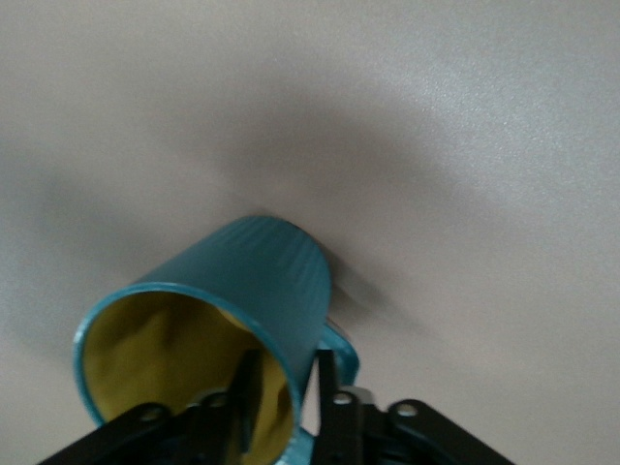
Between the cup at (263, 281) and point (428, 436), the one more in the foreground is point (428, 436).
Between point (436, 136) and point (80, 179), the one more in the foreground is point (436, 136).
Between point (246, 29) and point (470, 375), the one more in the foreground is point (246, 29).
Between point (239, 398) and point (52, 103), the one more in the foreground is point (239, 398).
